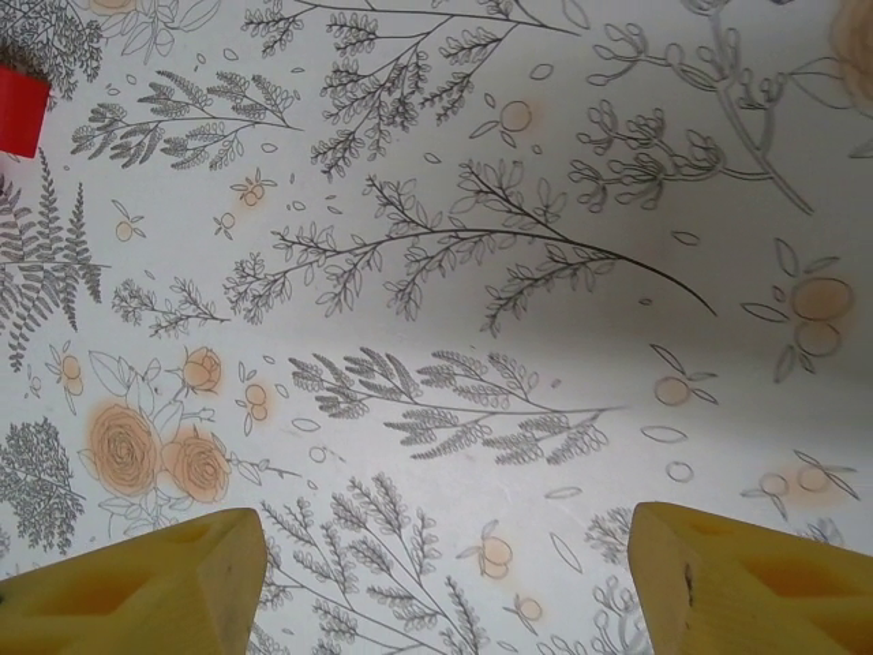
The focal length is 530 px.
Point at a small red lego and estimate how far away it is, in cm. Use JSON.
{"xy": [22, 94], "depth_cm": 21.6}
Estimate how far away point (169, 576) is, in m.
0.067
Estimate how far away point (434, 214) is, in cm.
16.6
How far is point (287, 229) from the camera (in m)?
0.184
